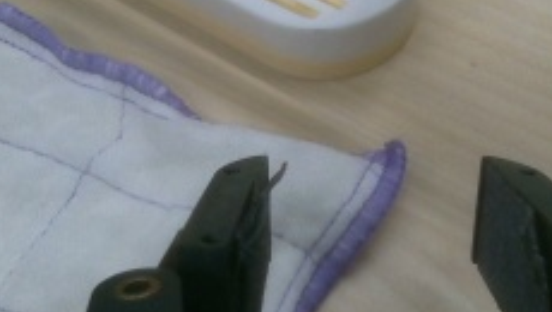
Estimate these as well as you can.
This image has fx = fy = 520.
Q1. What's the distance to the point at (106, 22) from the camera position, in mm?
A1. About 204 millimetres from the camera.

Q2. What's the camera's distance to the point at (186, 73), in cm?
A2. Around 18.7 centimetres.

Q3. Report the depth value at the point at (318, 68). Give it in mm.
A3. 171 millimetres.

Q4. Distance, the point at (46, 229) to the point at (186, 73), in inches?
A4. That's roughly 2.7 inches.

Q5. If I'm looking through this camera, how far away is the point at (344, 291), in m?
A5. The camera is 0.143 metres from the point at (344, 291).

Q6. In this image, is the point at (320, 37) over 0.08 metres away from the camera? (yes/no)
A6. Yes

